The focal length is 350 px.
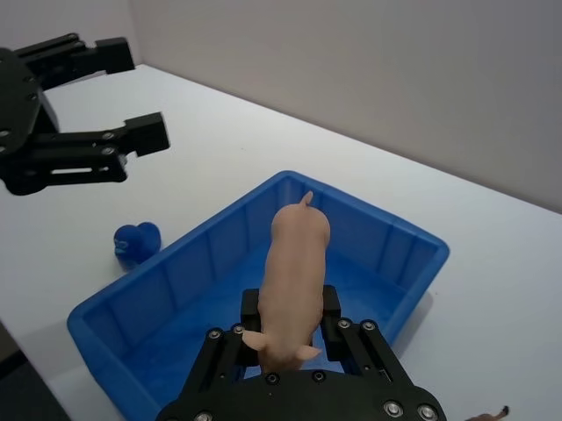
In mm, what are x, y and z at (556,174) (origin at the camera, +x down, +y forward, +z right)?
(-44, 420, 339)

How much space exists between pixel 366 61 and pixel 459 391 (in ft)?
1.389

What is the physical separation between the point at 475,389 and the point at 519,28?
370mm

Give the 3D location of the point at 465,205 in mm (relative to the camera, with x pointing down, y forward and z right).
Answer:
(-7, 441, 239)

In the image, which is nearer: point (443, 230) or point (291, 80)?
point (443, 230)

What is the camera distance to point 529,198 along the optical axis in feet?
1.482

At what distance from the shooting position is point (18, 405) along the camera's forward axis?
2.707ft

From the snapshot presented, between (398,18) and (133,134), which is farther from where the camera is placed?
(398,18)

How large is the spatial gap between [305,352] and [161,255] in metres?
0.164

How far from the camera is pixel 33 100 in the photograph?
0.165 m

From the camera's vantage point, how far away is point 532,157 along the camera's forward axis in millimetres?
425

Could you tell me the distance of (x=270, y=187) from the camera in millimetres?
345

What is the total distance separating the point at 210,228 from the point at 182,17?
568 millimetres

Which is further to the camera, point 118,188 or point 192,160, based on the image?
point 192,160

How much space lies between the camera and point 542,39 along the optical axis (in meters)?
0.366

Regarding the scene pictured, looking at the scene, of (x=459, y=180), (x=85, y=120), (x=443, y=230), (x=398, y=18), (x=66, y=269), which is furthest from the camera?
(x=85, y=120)

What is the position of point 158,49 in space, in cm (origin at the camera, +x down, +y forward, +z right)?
(-36.5, 77.4, -27.2)

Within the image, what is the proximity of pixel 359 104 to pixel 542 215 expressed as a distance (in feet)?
0.943

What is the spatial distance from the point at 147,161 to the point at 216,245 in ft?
0.848

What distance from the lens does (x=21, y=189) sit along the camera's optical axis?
0.158 metres

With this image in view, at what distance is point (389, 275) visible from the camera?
0.336 metres

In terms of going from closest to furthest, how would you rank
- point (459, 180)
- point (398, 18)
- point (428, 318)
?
point (428, 318)
point (398, 18)
point (459, 180)

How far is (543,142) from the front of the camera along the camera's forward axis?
1.348 feet
